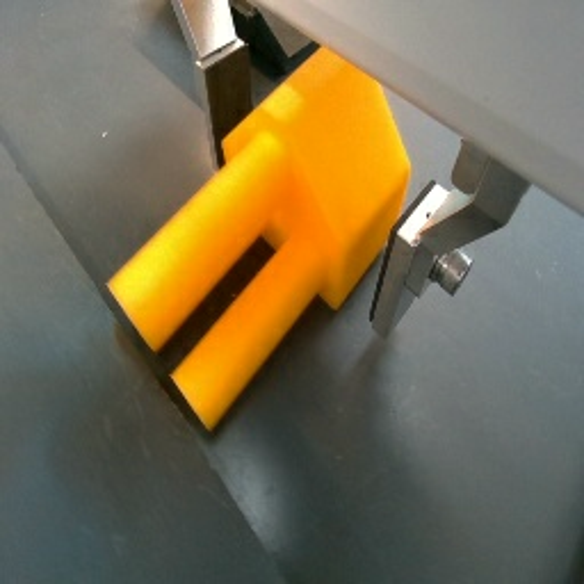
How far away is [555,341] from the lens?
143 mm

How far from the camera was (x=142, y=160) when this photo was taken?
18.5cm

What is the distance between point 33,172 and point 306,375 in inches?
6.31

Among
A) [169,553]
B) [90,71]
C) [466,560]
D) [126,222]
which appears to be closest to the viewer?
[169,553]

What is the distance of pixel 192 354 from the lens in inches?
4.78

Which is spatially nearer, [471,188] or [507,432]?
[471,188]

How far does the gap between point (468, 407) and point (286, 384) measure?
0.068 meters

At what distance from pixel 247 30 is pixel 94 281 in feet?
0.443

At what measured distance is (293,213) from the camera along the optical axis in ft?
0.411

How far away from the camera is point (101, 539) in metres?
0.078

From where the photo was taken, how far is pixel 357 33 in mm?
72

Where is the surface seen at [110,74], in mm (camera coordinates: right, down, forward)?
(-108, -101, 218)

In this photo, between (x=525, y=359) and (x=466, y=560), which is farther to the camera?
(x=525, y=359)

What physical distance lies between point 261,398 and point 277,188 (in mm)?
57

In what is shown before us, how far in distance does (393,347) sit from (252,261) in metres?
0.066

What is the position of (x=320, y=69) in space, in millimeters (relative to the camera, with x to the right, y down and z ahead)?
(13, -61, 130)

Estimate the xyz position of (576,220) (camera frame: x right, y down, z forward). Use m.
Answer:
(0.142, -0.026, 0.172)

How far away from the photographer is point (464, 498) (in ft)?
0.385

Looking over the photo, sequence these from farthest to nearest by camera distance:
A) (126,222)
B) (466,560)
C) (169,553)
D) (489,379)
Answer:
(126,222), (489,379), (466,560), (169,553)

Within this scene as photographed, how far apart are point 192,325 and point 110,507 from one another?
0.066m

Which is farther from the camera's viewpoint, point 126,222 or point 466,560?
point 126,222

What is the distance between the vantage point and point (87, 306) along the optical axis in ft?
0.418

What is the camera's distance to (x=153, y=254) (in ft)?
0.375
